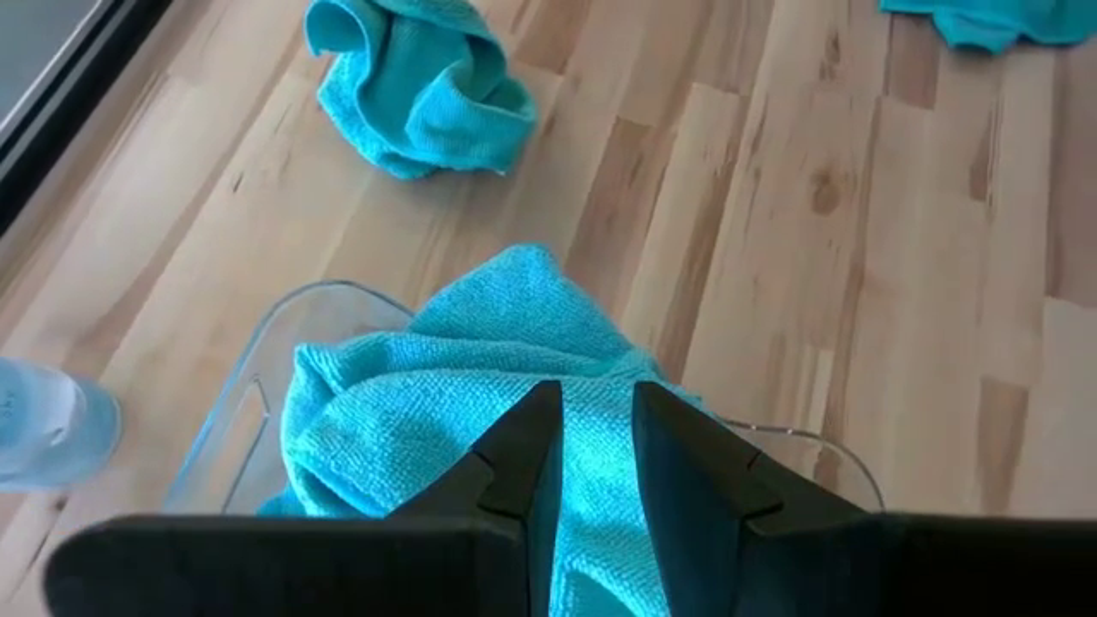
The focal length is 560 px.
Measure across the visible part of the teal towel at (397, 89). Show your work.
Actual size ~ 12.9 cm
Edge pixels: (319, 89), (525, 89)
Size in pixels = 525 - 319 = 206 px
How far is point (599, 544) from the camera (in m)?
0.176
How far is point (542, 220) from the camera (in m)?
0.357
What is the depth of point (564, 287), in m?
0.233
